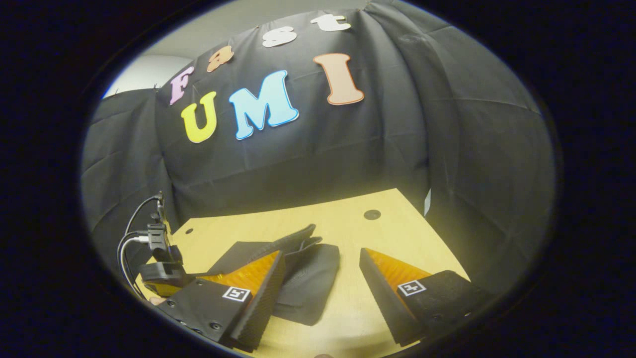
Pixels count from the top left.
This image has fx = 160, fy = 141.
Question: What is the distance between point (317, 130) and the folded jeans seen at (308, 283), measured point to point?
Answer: Roughly 608 mm.

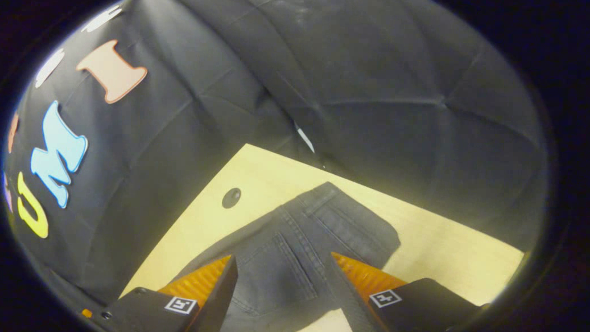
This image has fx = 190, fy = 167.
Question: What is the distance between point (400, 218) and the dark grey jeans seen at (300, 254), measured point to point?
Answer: Roughly 137 mm.

